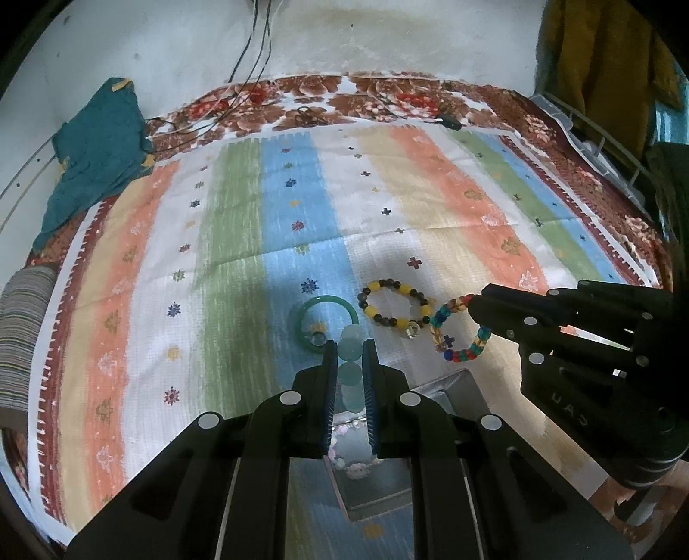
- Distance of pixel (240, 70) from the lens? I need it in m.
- 0.614 m, roughly.
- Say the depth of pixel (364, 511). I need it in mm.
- That's 179 mm.
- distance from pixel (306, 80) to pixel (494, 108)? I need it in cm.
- The distance is about 68.5 cm.
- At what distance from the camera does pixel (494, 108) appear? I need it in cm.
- About 71.8 cm from the camera.
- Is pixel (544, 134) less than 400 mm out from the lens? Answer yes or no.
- no
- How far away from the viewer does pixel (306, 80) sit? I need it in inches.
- Roughly 26.6 in.
